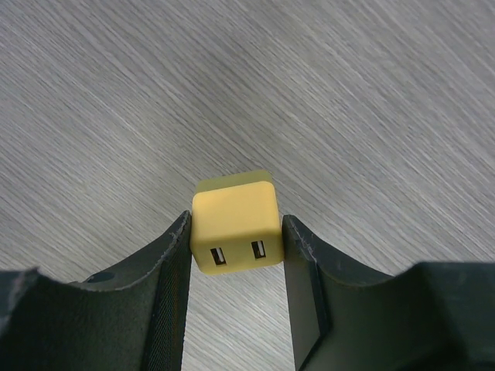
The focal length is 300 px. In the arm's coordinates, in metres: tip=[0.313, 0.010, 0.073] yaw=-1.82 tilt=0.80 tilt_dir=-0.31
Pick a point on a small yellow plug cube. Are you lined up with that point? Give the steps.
Small yellow plug cube: at (234, 216)
Spot straight below the gripper: (241, 224)
Offset right in the image ≈ -0.004 m
Offset up in the image ≈ 0.006 m
Image right, in the arm's axes = (cos(yaw), sin(yaw)) = (cos(-1.82), sin(-1.82)) = (-0.247, -0.969)
Image up, in the arm's axes = (-sin(yaw), cos(yaw)) = (0.969, -0.247)
Move = offset right × image right + offset up × image up = -0.004 × (-0.247, -0.969) + 0.006 × (0.969, -0.247) = (0.007, 0.002) m
Goal = tip + move = (0.313, 0.010) + (0.007, 0.002) = (0.320, 0.012) m
Length of the move = √(0.007² + 0.002²) = 0.007 m
Lined up (within 0.02 m)? 0.007 < 0.02, so yes
